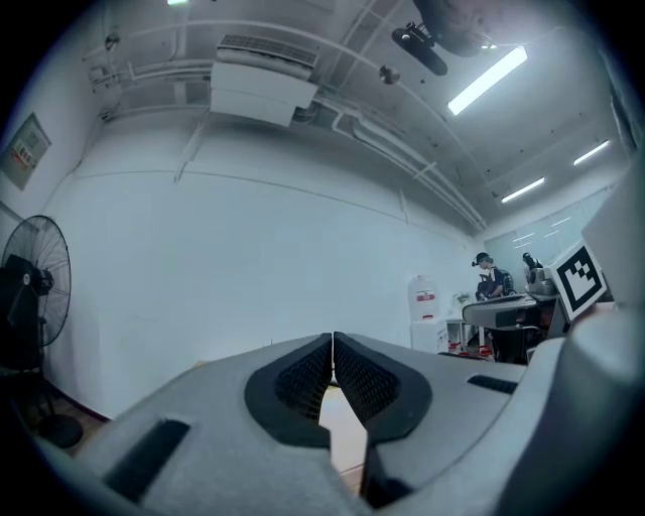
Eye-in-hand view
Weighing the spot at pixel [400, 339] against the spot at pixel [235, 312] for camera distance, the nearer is the spot at pixel [235, 312].
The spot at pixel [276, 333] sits 0.94 meters from the camera.
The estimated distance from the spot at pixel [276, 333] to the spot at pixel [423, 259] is 2.02 meters.
